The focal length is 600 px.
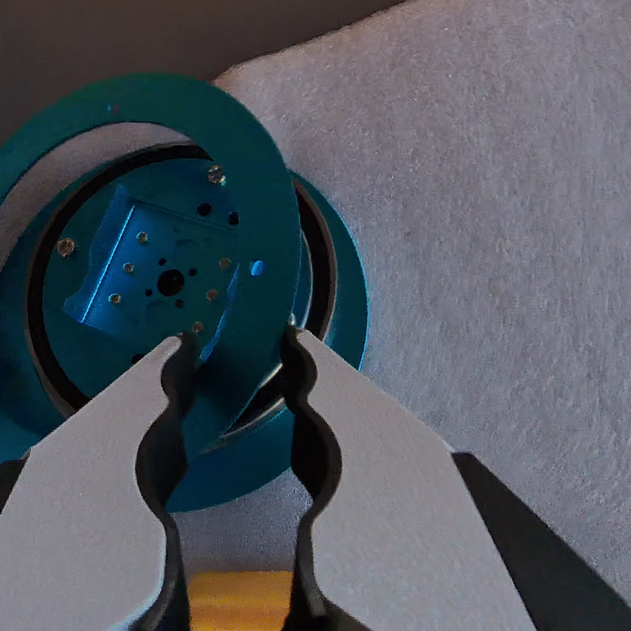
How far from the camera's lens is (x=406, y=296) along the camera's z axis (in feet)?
0.61

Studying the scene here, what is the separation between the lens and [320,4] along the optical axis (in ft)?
0.72

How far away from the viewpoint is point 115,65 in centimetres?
22.3

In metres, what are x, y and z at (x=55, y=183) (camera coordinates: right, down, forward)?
(-0.084, -0.041, 0.187)

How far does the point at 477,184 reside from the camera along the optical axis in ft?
0.64

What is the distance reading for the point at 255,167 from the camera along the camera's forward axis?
15.7 centimetres

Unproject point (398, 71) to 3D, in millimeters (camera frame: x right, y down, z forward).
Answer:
(24, -76, 207)

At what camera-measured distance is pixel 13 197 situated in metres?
0.18

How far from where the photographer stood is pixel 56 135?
0.18 meters

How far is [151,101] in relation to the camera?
173mm

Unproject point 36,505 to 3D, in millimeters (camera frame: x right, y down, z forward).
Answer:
(-40, 27, 79)

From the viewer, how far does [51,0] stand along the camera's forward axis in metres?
0.23
